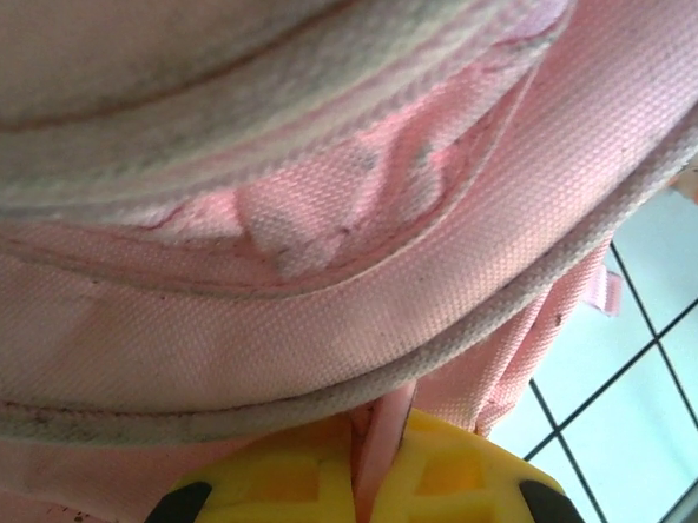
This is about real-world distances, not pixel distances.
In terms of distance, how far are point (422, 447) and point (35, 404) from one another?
0.185 feet

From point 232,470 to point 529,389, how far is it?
243mm

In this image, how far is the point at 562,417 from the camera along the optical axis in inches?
11.00

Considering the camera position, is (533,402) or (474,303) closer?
(474,303)

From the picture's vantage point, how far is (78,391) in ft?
0.21

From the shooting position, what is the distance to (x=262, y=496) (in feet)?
0.21

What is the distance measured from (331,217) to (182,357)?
2.7 cm

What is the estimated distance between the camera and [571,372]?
283 mm

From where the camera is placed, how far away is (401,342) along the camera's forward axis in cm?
6.2

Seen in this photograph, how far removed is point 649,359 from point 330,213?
0.33m

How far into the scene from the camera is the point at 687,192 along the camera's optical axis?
0.32m

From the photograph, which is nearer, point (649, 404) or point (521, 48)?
point (521, 48)

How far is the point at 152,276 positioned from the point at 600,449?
0.31 metres

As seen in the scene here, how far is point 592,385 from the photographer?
28.9 cm

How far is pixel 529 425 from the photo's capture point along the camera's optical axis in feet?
0.89

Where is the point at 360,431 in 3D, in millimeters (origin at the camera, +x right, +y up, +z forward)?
(2, -28, 76)

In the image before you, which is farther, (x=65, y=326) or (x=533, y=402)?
(x=533, y=402)

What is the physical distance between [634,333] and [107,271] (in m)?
0.33

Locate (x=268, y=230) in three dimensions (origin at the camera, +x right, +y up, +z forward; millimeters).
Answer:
(-10, 4, 60)

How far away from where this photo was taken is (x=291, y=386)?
0.06 m

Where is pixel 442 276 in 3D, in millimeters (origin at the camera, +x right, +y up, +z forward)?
(12, -2, 60)
